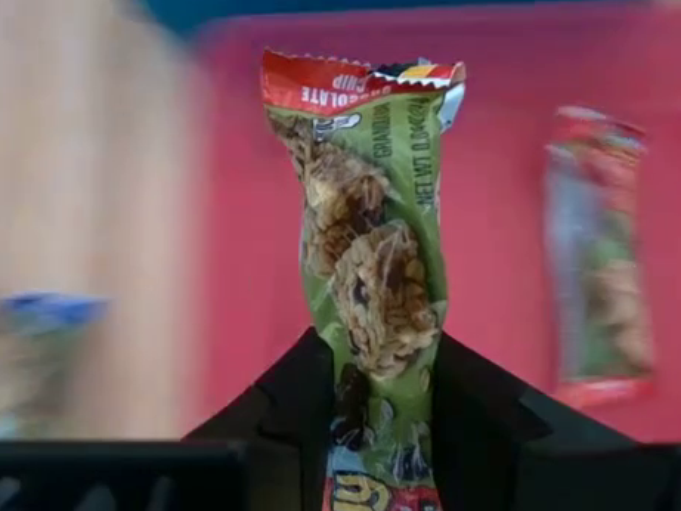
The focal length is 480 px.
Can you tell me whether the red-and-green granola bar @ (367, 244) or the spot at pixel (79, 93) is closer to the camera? the red-and-green granola bar @ (367, 244)
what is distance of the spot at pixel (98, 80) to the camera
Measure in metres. Around 0.260 metres.
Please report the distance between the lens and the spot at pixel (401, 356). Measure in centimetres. Looks like 8.6 centimetres.
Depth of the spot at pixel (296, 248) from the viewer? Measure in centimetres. I'd estimate 24.0 centimetres.
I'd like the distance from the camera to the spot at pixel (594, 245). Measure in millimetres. About 216 millimetres.
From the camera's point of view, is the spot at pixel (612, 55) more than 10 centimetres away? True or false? True.
